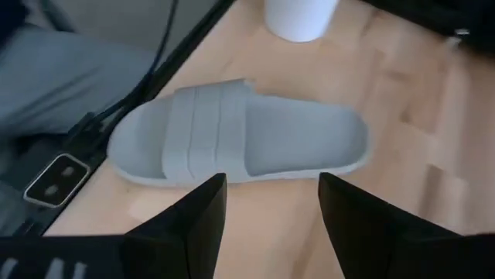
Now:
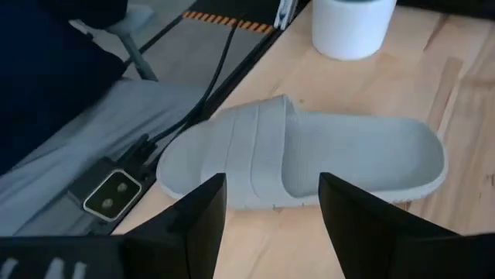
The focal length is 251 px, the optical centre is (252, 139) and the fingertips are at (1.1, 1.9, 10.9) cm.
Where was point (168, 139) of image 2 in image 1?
[115, 116]
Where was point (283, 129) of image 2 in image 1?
[244, 113]
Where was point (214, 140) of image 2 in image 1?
[173, 121]
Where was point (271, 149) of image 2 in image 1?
[235, 134]
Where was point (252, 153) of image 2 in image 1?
[217, 137]
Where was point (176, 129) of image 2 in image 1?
[124, 104]
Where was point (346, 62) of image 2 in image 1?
[293, 44]
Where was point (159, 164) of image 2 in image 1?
[110, 145]
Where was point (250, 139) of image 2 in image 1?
[213, 123]
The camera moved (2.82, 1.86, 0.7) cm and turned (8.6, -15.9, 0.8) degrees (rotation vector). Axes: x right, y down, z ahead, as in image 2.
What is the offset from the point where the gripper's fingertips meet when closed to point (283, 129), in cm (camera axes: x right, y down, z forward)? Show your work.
Match in image 1: (244, 113)
Lens distortion: small
With the camera's turn undone = (244, 113) rotated by (-8.6, 15.9, -0.8) degrees = (315, 150)
Disparity in x = 315 - 283 = 32 px
Pixels from centre = 315 - 252 = 63 px
Depth = (focal length * move right - pixels from centre * move ahead) / disparity = (251 * 2.82 - 63 * 0.7) / 32 = (707.82 - 44.1) / 32 = 663.72 / 32 = 20.7 cm
Right of the camera = (x - centre x) * depth / focal length = (283 - 252) * 20.7 / 251 = 2.6 cm
Down from the camera = (y - centre y) * depth / focal length = (129 - 139) * 20.7 / 251 = -0.8 cm
Offset = (right, down, depth) - fingertips = (2.6, -0.8, 20.7) - (1.1, 1.9, 10.9) = (1.5, -2.7, 9.8) cm
If I closed now, would that point be between the fingertips? no
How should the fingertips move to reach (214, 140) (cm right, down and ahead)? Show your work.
Match in image 1: (173, 121)
Lens distortion: small
With the camera's turn undone = (173, 121) rotated by (-8.6, 15.9, -0.8) degrees = (245, 160)
Disparity in x = 245 - 214 = 31 px
Pixels from centre = 245 - 252 = -7 px
Depth = (focal length * move right - pixels from centre * move ahead) / disparity = (251 * 2.82 - (-7) * 0.7) / 31 = (707.82 - (-4.9)) / 31 = 712.72 / 31 = 23.0 cm
Right of the camera = (x - centre x) * depth / focal length = (214 - 252) * 23.0 / 251 = -3.5 cm
Down from the camera = (y - centre y) * depth / focal length = (140 - 139) * 23.0 / 251 = 0.1 cm
Offset = (right, down, depth) - fingertips = (-3.5, 0.1, 23.0) - (1.1, 1.9, 10.9) = (-4.6, -1.8, 12.1) cm
If I closed now, would that point be between the fingertips? no
